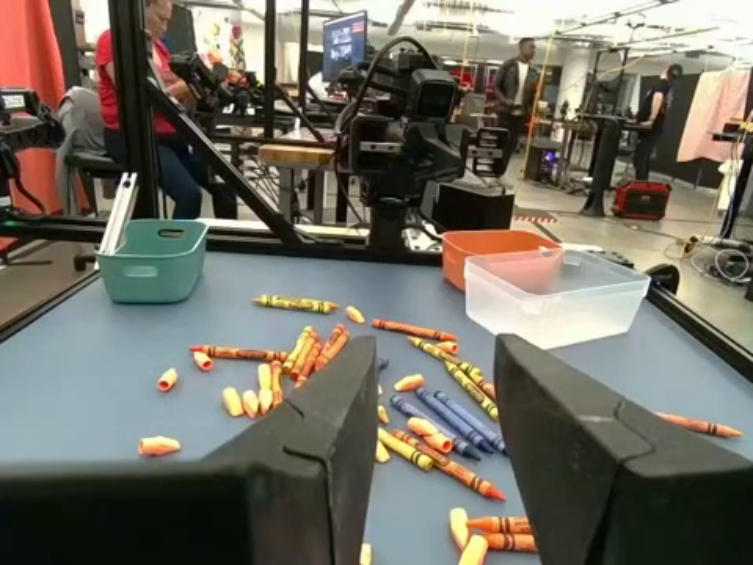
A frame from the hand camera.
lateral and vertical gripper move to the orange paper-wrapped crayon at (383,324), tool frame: Left 0.01 meters and down 0.18 meters.
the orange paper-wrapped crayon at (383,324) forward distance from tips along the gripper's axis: 0.41 meters.
